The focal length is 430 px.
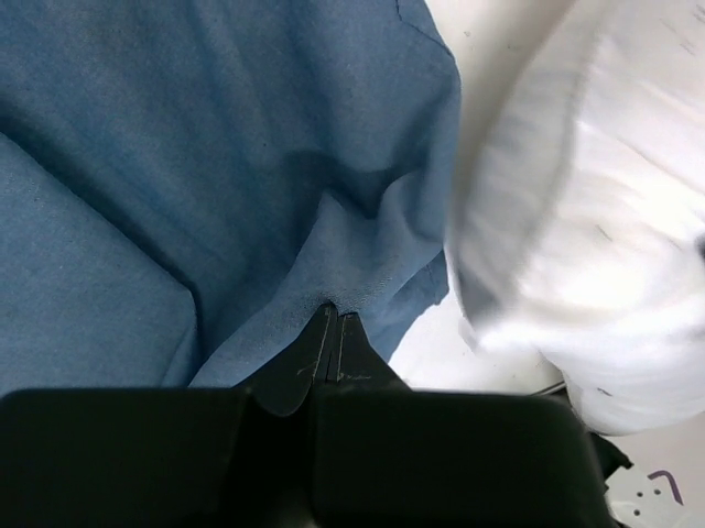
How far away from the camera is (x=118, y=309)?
0.821ft

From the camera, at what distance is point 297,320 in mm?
182

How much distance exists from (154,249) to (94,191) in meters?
0.044

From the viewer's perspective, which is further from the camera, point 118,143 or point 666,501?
point 666,501

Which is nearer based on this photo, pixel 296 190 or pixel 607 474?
pixel 296 190

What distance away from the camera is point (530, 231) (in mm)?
208

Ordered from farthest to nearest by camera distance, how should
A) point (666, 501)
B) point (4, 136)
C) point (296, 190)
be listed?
point (666, 501) > point (296, 190) > point (4, 136)

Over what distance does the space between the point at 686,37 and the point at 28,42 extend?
12.11 inches

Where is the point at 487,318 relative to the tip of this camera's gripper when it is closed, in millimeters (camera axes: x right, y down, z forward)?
(72, 8, 61)

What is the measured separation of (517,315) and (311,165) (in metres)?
0.145

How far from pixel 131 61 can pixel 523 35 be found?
268 millimetres

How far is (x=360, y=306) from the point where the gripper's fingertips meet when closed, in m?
0.038

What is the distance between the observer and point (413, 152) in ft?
0.823

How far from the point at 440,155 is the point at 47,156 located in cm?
19.9

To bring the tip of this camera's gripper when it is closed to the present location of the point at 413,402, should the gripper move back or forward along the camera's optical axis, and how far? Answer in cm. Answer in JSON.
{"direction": "back", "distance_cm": 11.6}

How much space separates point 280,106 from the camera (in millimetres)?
240

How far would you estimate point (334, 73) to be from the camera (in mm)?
223

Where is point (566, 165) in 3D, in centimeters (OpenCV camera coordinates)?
(10.4, -5.0, 20.9)

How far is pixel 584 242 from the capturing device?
0.675 ft

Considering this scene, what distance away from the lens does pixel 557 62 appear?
230mm

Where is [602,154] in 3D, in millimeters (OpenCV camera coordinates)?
(123, -56, 211)

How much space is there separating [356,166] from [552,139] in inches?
4.16

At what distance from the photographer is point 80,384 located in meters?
0.267

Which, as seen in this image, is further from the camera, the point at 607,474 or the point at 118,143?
the point at 607,474

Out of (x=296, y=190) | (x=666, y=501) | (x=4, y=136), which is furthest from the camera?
(x=666, y=501)

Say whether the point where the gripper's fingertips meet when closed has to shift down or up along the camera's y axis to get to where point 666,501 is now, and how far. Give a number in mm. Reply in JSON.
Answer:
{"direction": "down", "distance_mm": 259}

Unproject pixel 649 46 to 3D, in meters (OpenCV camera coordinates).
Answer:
(0.151, -0.113, 0.217)
